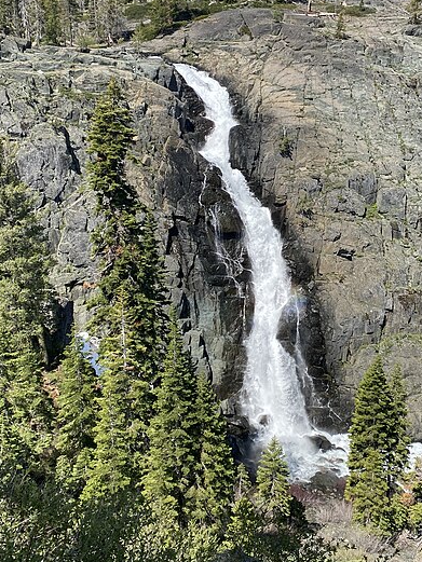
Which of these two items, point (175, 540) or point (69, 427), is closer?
point (175, 540)

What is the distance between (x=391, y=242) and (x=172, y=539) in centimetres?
3552

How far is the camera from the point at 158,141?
43083mm

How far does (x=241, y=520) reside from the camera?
13.5 meters

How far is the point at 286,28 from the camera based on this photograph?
2389 inches

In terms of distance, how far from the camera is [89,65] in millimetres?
50153

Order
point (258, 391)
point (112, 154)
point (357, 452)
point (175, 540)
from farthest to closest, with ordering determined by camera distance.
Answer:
point (258, 391) → point (357, 452) → point (112, 154) → point (175, 540)

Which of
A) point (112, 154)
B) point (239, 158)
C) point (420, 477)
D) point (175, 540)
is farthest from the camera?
point (239, 158)

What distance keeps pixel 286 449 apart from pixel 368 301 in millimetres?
14262

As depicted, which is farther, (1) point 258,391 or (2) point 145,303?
(1) point 258,391

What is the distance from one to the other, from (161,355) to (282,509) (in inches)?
382

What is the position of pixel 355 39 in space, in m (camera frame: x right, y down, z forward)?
(17.88, -29.95, 58.19)

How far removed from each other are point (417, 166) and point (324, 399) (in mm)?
25724

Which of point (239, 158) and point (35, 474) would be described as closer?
point (35, 474)

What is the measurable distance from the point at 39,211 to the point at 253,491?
24447 millimetres

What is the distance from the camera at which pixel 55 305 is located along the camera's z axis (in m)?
33.5

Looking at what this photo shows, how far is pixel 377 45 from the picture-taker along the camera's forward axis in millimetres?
56585

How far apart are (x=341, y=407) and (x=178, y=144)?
1014 inches

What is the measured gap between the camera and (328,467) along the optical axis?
33892 mm

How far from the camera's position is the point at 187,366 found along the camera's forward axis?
2400cm

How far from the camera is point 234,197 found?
1756 inches

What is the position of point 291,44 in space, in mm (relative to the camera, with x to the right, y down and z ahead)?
(9779, -28699, 57675)

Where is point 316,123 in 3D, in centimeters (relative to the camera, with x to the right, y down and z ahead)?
(1090, -1626, 4968)
